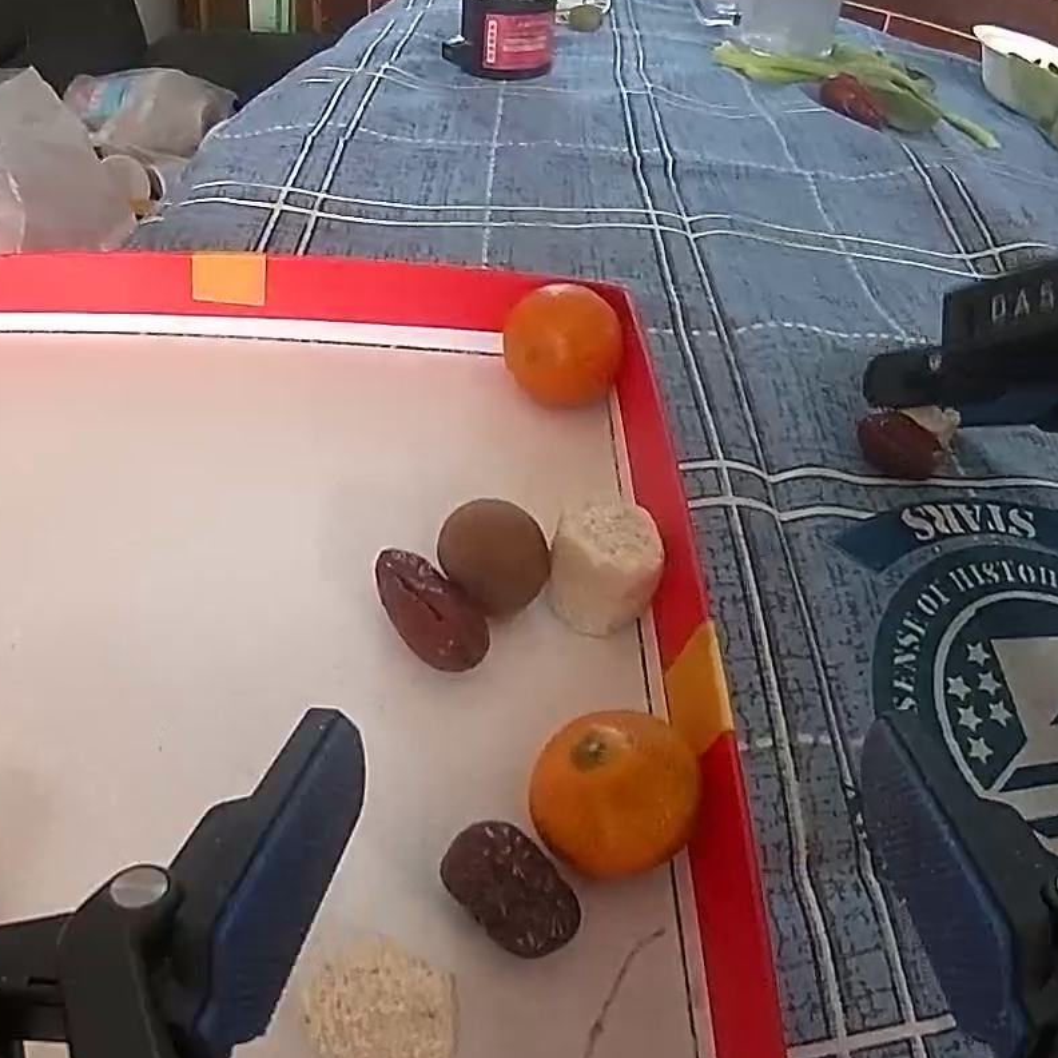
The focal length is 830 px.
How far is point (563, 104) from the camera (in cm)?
41.6
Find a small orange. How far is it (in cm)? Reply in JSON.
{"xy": [617, 782], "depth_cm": 13.3}
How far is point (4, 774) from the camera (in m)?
0.13
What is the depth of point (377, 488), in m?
0.20
